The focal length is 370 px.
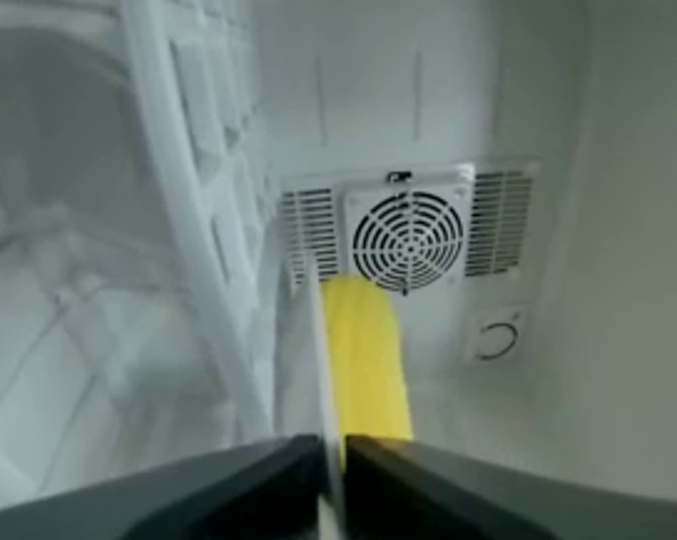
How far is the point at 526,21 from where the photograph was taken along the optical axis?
0.626 ft

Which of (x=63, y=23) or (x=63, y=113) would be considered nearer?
(x=63, y=23)

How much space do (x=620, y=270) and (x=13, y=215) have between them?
39.6cm

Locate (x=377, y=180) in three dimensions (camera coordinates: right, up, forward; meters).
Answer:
(0.026, 0.060, 0.243)

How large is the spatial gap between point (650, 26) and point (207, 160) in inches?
9.49

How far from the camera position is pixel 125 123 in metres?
0.20

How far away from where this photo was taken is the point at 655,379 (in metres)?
0.20

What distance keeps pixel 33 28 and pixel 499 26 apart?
0.894 ft

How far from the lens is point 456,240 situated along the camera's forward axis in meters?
0.27

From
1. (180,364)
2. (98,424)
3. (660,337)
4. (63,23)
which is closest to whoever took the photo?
(63,23)

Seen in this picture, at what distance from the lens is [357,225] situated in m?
0.26

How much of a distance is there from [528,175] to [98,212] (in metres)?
0.31

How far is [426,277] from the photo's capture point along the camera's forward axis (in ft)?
0.93

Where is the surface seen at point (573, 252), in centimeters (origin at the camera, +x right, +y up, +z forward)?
(18.5, 1.2, 26.7)

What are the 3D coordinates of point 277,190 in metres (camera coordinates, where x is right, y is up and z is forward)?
(-0.038, 0.050, 0.229)

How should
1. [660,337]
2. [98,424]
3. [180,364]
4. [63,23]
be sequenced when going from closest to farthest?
[63,23], [660,337], [98,424], [180,364]

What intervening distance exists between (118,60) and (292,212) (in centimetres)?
14.5

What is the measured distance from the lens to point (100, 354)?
273 mm

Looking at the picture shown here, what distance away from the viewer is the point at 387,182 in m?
0.24

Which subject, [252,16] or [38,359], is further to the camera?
[38,359]

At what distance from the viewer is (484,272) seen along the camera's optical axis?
0.29 meters

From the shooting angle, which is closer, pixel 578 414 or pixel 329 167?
pixel 329 167

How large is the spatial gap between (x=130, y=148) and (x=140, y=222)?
53 millimetres
